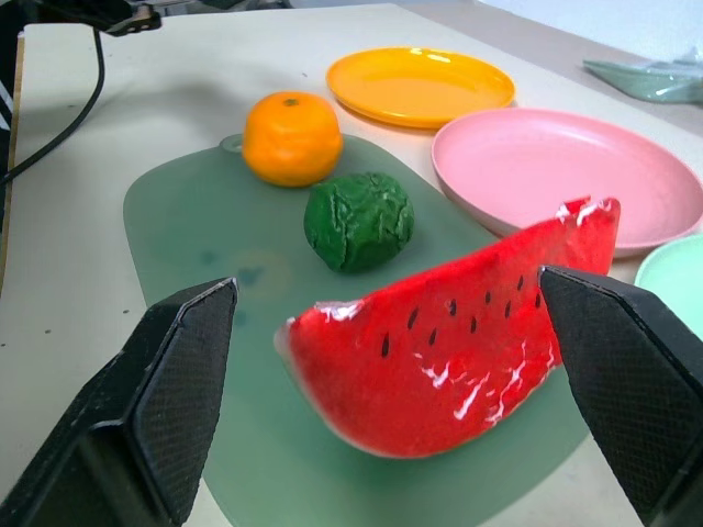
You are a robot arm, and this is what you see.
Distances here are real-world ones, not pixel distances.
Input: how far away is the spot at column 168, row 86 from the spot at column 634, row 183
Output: 451 millimetres
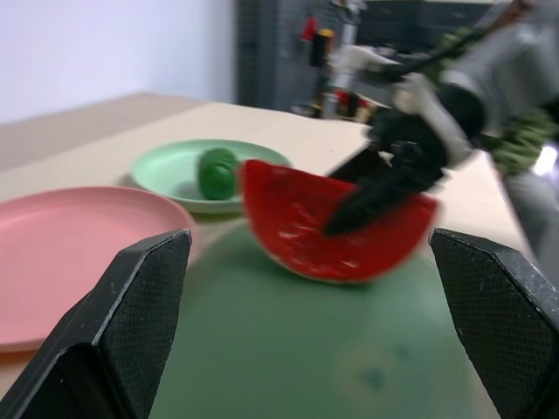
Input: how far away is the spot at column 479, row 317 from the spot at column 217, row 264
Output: 227 millimetres
